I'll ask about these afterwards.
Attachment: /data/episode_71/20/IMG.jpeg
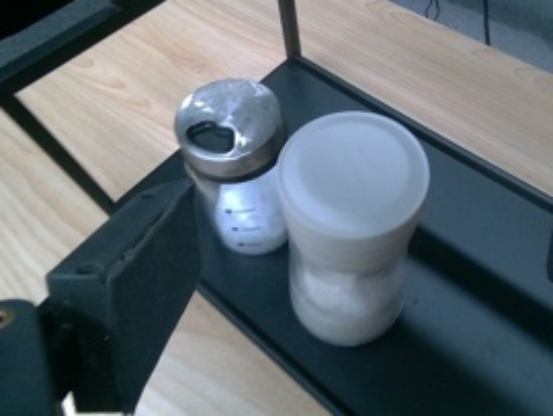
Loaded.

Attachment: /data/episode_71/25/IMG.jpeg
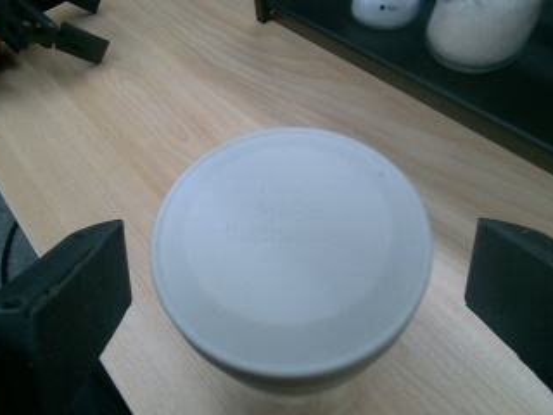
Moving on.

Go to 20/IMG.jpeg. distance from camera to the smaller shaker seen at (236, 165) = 8.2 in
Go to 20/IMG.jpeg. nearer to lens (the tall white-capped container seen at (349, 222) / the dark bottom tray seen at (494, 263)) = the tall white-capped container
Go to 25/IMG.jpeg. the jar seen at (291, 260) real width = 2.2 in
